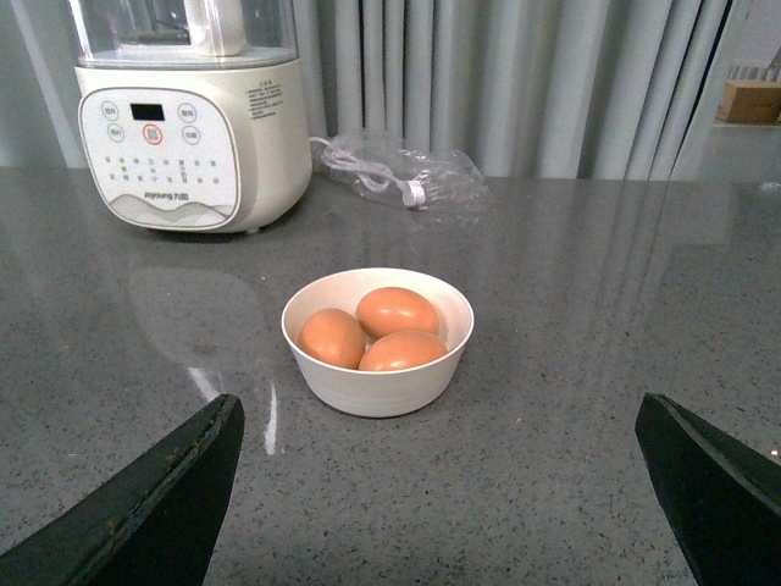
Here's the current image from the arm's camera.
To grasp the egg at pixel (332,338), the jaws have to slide left.
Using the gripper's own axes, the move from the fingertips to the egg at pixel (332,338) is 4.4 cm left, 9.7 cm down and 16.4 cm forward.
